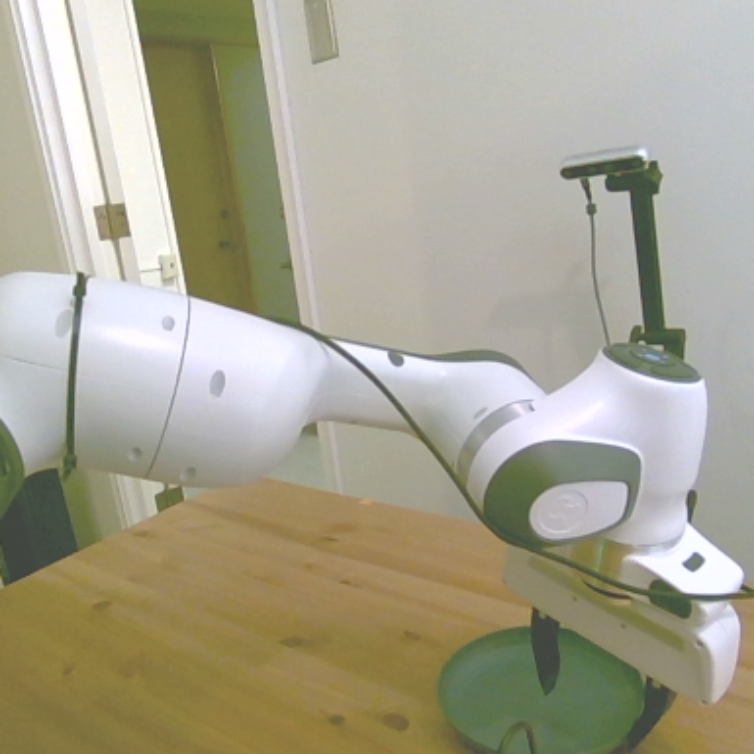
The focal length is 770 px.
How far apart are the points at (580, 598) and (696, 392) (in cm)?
20.7
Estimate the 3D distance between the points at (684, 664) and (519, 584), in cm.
14.7
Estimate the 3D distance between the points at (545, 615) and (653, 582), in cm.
14.5
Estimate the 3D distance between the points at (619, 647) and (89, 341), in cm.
46.8
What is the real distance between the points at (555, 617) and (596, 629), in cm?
4.7
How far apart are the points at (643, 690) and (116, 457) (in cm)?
46.0
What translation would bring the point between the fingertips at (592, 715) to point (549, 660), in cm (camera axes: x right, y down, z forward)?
-3.7, -4.7, 0.4
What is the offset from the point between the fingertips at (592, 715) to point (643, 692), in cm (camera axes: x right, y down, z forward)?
2.0, -4.7, -6.6
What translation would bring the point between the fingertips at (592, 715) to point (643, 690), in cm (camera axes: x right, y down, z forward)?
2.0, -4.9, -6.6
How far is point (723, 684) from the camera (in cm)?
54.6
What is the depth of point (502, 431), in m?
0.507
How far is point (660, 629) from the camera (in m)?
0.574
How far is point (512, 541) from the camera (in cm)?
50.9
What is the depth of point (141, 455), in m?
0.399
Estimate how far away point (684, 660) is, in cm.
56.3
